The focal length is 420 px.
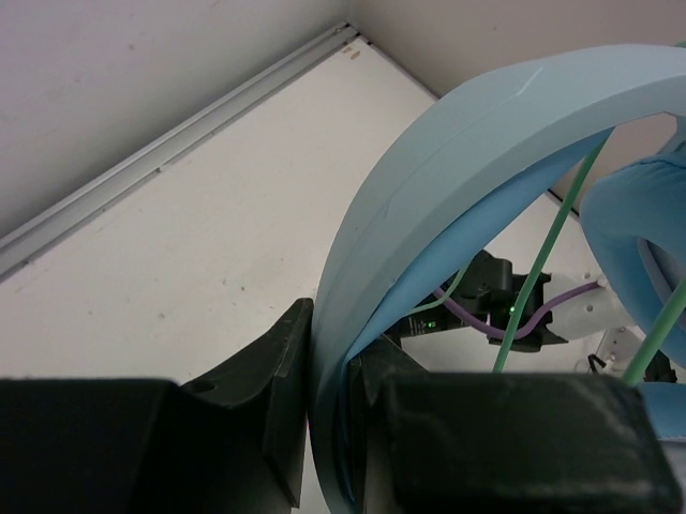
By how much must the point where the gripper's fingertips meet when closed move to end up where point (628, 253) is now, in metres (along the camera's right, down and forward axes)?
(0.118, -0.020, 0.015)

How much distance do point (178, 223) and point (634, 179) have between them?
553mm

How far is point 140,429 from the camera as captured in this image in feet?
0.11

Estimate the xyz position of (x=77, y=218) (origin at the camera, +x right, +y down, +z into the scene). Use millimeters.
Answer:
(-361, -59, 558)

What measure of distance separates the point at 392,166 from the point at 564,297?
0.38 meters

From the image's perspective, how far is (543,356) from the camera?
2.173ft

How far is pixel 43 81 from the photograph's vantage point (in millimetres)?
452

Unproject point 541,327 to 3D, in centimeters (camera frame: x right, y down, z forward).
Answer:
(20.7, 6.8, 44.0)

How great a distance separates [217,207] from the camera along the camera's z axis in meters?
0.61

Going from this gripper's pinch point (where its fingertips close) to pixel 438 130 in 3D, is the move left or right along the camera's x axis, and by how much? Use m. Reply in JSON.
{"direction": "right", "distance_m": 0.027}

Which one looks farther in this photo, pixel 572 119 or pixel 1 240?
pixel 1 240

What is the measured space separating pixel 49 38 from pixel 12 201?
21.9cm

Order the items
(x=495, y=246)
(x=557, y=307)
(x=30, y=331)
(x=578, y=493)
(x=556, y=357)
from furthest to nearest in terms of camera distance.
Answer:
(x=495, y=246) → (x=556, y=357) → (x=30, y=331) → (x=557, y=307) → (x=578, y=493)

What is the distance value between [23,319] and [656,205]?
606mm

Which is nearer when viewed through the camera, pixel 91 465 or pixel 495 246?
pixel 91 465

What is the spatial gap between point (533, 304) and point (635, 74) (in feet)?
1.32

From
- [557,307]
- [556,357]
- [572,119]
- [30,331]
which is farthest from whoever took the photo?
[556,357]

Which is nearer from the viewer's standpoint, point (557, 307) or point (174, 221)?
point (557, 307)

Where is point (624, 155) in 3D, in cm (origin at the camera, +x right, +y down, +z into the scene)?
(48.9, -18.8, 72.6)

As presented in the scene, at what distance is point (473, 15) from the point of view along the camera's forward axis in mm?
724

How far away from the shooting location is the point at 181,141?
64.7 cm

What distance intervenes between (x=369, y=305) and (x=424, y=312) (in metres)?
0.40

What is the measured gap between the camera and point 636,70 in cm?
7.8

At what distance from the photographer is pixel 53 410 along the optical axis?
0.03m

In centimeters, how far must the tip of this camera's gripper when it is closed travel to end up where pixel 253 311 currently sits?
43.8

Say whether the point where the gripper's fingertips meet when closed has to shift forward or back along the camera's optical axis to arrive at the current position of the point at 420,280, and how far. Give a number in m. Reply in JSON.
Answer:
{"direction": "back", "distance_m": 0.054}

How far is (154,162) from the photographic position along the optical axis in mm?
623
